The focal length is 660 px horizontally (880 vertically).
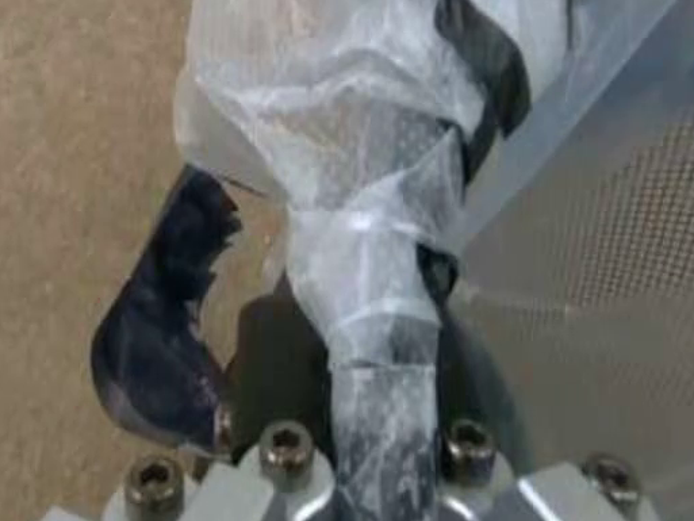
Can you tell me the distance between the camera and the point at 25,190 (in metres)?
0.41

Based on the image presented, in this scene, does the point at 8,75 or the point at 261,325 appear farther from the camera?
the point at 8,75

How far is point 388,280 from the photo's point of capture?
11.1 centimetres

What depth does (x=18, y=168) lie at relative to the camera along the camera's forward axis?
1.337ft

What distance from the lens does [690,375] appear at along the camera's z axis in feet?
0.79

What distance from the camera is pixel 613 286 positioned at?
9.64 inches

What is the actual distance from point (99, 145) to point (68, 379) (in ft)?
0.40

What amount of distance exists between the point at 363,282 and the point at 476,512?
3.2 centimetres

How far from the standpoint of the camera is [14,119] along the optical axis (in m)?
0.42

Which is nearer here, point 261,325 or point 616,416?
point 261,325

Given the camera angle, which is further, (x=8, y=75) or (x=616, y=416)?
(x=8, y=75)

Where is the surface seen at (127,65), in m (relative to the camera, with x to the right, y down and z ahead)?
(-0.153, -0.101, 0.447)

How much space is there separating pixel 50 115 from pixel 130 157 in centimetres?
5.7

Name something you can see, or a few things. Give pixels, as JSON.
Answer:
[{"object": "crinkly clear bag", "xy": [380, 71]}]

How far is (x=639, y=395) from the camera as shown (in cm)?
25.2

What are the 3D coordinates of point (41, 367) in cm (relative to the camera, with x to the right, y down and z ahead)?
(-18.5, 4.8, 37.8)

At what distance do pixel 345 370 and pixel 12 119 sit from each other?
389mm

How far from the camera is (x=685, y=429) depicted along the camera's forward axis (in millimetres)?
246
